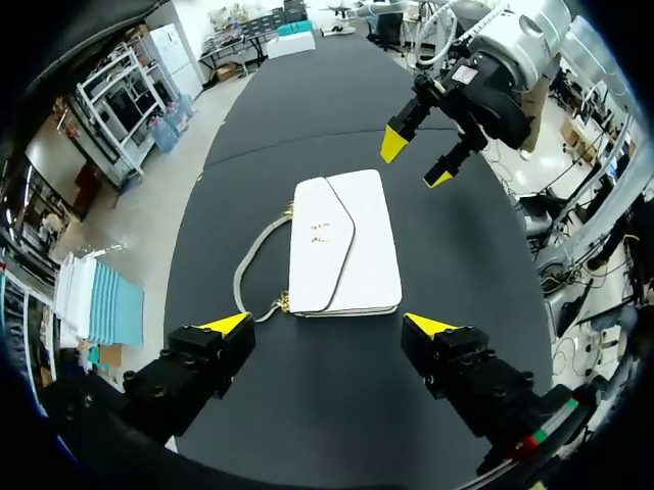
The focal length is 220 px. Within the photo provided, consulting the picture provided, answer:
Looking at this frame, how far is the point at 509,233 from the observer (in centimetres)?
28.7

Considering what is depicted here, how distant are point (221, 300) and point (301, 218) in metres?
0.191

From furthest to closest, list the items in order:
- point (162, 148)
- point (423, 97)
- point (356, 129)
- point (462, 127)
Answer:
1. point (162, 148)
2. point (356, 129)
3. point (462, 127)
4. point (423, 97)

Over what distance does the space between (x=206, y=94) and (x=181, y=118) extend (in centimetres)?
143.1

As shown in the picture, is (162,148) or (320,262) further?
(162,148)

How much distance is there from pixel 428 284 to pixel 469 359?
0.240m

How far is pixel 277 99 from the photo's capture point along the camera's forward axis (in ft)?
1.977

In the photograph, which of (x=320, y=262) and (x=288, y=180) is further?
(x=288, y=180)

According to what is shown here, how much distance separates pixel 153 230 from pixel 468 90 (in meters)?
2.300

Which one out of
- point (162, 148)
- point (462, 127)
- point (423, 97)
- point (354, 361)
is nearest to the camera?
point (423, 97)

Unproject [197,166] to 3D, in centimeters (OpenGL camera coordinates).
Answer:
(-133.9, 79.3, -186.3)

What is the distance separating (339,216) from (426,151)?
0.275m

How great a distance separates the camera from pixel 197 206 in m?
0.425

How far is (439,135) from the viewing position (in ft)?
1.361

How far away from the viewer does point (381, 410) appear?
0.213 meters

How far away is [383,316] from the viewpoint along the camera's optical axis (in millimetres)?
272

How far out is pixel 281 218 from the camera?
1.190 ft

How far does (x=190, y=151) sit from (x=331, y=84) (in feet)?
7.448

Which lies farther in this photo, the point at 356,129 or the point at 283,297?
the point at 356,129

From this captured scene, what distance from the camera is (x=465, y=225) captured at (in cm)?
31.0

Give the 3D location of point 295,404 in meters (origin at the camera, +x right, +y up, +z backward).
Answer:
(-0.042, -0.220, -0.232)

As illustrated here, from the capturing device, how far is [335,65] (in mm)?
710

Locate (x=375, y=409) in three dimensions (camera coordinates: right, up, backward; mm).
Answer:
(64, -217, -215)
